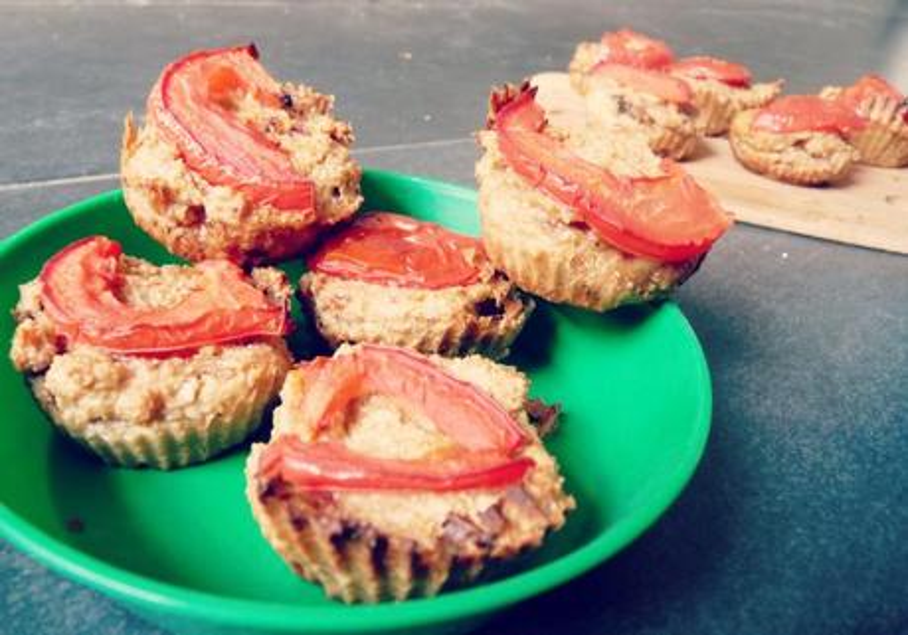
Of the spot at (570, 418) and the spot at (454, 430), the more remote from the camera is the spot at (570, 418).
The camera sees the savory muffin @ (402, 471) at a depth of 30.2 centimetres.
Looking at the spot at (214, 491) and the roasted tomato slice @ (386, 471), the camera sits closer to the roasted tomato slice @ (386, 471).
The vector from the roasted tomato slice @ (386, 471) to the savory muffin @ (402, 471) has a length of 0.4 centimetres.
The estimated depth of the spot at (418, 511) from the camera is 29.9 centimetres.
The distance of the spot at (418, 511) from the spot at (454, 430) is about 2.6 centimetres.
